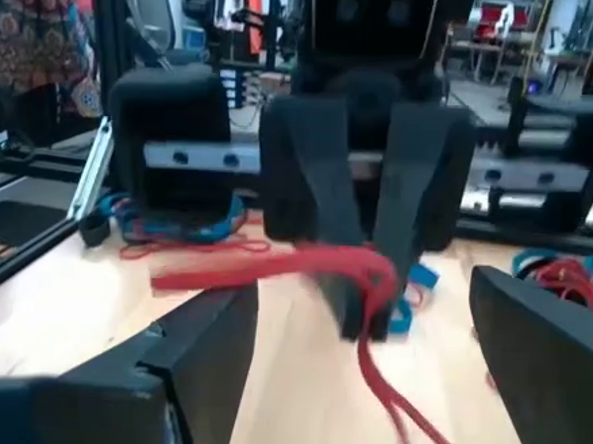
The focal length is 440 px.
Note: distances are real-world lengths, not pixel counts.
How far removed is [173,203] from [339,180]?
0.088 m

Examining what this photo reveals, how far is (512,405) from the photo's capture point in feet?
0.279

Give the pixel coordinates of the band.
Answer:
[289,267]

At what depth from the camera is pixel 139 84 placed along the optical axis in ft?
0.519

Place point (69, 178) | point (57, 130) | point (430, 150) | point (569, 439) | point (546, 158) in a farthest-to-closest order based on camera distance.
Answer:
point (57, 130) → point (69, 178) → point (546, 158) → point (430, 150) → point (569, 439)

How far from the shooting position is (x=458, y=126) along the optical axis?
0.143m

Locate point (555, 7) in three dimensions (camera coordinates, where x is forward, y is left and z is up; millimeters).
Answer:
(4186, -2573, 2130)

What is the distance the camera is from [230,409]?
0.088 m

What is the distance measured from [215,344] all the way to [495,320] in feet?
0.189

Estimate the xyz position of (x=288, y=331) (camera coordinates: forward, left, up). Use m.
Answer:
(0.402, 0.007, -0.099)

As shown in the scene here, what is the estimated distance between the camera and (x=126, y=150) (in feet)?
0.557

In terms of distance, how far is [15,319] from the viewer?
392 millimetres

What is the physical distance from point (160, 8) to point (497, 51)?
11.030 feet

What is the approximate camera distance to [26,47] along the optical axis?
2.443m

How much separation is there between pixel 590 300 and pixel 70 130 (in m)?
3.167

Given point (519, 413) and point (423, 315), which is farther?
point (423, 315)

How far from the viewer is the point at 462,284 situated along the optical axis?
49.3 cm
